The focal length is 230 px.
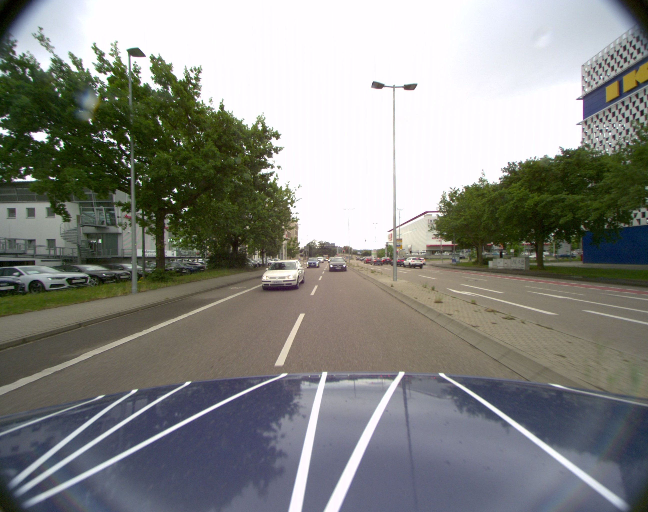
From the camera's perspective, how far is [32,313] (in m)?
6.57

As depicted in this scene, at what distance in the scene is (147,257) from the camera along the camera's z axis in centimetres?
3470

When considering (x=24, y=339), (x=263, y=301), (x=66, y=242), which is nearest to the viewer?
(x=24, y=339)

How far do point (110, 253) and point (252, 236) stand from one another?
23089mm

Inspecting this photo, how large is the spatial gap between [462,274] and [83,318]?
82.1 ft

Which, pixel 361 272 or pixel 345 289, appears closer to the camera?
pixel 345 289

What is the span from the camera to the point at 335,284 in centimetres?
1323

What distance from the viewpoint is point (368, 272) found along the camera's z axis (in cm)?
1917

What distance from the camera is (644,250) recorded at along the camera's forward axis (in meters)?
27.0

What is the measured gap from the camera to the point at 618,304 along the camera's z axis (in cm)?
839

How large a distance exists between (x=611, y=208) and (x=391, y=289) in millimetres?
23869

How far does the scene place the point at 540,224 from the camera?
2494cm

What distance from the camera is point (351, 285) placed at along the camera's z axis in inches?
499

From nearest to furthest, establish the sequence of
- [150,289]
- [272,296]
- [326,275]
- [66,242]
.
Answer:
[272,296] → [150,289] → [326,275] → [66,242]

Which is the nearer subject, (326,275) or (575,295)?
(575,295)

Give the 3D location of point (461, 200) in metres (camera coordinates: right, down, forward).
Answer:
(22.11, -9.38, 36.88)

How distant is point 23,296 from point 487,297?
1852cm

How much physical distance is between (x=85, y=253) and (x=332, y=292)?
35.7 metres

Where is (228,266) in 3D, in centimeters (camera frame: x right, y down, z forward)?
(-1028, 83, 2424)

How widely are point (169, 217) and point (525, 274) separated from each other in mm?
31770

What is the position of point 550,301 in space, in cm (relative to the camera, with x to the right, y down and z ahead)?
(857, 164, 867)

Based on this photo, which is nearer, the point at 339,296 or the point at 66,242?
the point at 339,296

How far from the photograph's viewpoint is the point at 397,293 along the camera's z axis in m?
8.83
